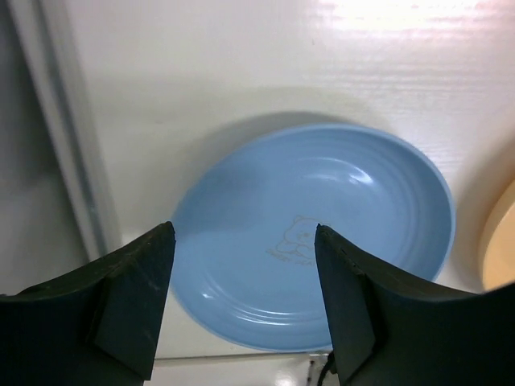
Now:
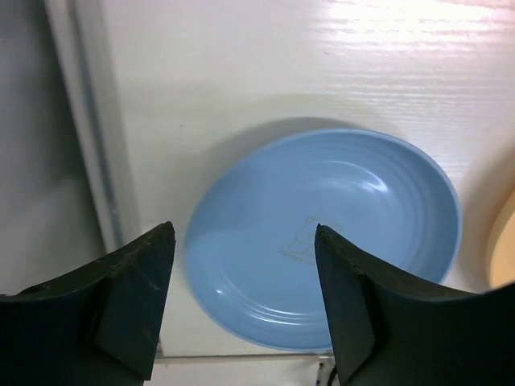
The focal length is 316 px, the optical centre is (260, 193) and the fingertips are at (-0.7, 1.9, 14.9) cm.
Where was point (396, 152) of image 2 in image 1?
[387, 148]
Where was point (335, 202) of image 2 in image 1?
[324, 199]
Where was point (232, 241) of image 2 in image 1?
[217, 242]
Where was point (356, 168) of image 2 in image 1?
[346, 165]
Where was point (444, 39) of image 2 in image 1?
[438, 26]
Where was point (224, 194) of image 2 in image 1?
[208, 193]
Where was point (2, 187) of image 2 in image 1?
out of view
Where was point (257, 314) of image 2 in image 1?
[245, 315]
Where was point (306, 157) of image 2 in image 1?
[293, 153]
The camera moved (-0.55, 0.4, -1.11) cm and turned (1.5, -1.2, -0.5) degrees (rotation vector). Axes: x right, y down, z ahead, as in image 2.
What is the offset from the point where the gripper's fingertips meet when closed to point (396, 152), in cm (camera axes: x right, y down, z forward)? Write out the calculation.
Same point in image 1: (387, 148)
Lens distortion: small
Corrected for the turn = (387, 148) rotated by (-1.5, 1.2, 0.5) degrees = (395, 157)
Shift in y = 157 - 152 = 5 px, too small to triangulate
Depth by eye: about 20.6 cm
Right of the camera = (x - centre x) * depth / focal length = (396 - 260) * 20.6 / 316 = 8.9 cm
Down from the camera = (y - centre y) * depth / focal length = (152 - 193) * 20.6 / 316 = -2.7 cm
From the fingertips = (right, down, depth) - fingertips = (8.9, -2.7, 20.6) - (-0.7, 1.9, 14.9) = (9.6, -4.6, 5.7) cm
Would closing now pinch that exact spot? no
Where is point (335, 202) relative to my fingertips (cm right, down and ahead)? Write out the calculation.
Same point in image 1: (324, 199)
Lens distortion: small
Corrected for the turn = (324, 199) rotated by (-1.5, 1.2, 0.5) degrees = (331, 208)
Shift in y = 208 - 202 = 6 px, too small to triangulate
Depth by eye: about 23.1 cm
Right of the camera = (x - centre x) * depth / focal length = (335 - 260) * 23.1 / 316 = 5.5 cm
Down from the camera = (y - centre y) * depth / focal length = (202 - 193) * 23.1 / 316 = 0.7 cm
From the fingertips = (right, down, depth) - fingertips = (5.5, 0.7, 23.1) - (-0.7, 1.9, 14.9) = (6.2, -1.2, 8.2) cm
Would closing now pinch that exact spot? no
